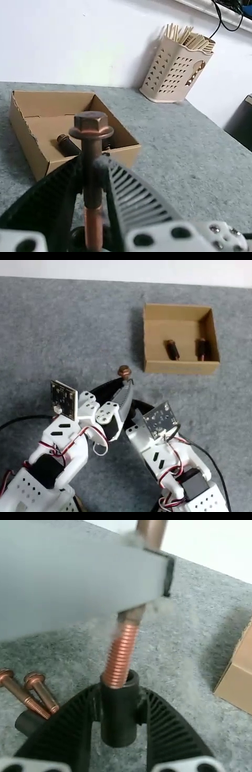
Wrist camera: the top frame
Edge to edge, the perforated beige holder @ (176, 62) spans 5.1 in.
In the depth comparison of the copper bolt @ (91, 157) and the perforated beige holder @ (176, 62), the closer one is the copper bolt.
